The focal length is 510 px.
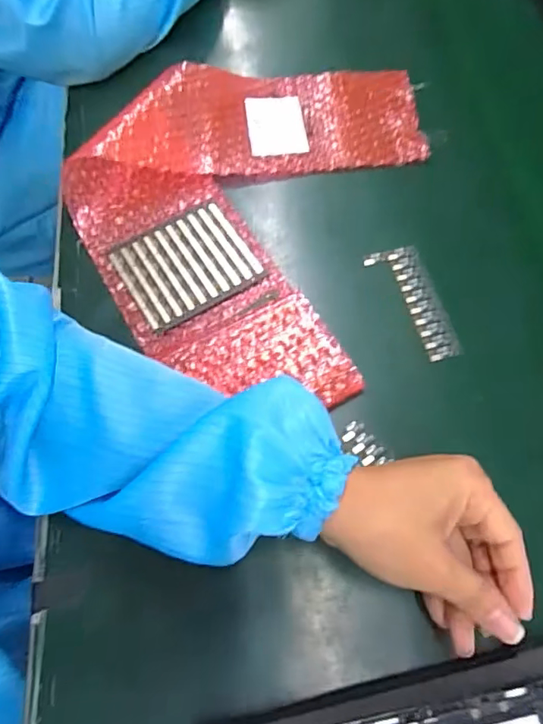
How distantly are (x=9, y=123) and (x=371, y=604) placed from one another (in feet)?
2.278

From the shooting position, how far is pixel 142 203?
1.407ft

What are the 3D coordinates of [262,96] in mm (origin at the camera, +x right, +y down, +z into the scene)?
(-9, -247, 475)

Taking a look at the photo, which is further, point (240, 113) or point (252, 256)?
point (240, 113)

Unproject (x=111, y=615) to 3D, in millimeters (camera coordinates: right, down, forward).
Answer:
(-98, 155, 318)

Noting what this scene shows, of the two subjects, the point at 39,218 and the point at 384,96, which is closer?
the point at 384,96

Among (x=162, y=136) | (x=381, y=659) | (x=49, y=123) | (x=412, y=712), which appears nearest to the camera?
(x=412, y=712)

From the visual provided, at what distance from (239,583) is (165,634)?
53 millimetres

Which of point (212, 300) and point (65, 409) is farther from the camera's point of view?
point (212, 300)

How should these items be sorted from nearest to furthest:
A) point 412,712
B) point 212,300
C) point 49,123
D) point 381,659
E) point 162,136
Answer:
point 412,712, point 381,659, point 212,300, point 162,136, point 49,123

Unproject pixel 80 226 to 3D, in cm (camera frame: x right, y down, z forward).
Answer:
(-15.4, -11.0, 41.7)

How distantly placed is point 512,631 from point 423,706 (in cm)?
6.2

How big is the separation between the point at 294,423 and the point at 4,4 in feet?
1.360

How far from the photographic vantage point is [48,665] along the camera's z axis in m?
0.304

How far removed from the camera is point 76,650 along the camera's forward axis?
31.1cm

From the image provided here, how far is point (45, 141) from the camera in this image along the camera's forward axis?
0.673 meters

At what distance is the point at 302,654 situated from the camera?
0.998 feet

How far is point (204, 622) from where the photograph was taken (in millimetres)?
317

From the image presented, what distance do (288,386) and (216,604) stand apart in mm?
147

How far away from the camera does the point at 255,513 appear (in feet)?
0.792

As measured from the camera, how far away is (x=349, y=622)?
31.0 cm

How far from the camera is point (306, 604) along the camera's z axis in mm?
315

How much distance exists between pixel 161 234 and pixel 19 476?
0.211 m
